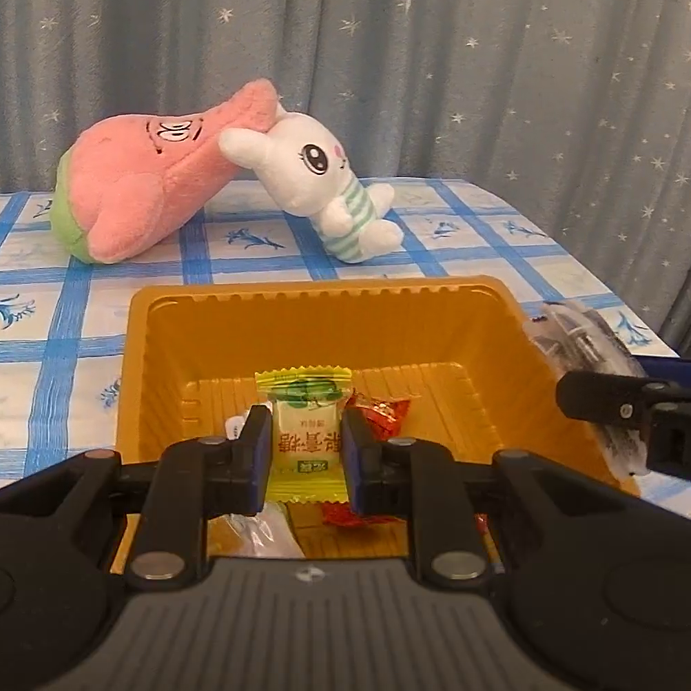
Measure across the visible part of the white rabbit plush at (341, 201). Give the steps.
True size: about 15.9 cm
Opposite edges: (267, 133), (394, 250)
Size in pixels = sqrt((394 - 267)^2 + (250 - 133)^2) = 173 px
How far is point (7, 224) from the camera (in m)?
0.527
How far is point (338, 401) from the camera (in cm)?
15.5
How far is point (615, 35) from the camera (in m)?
0.755
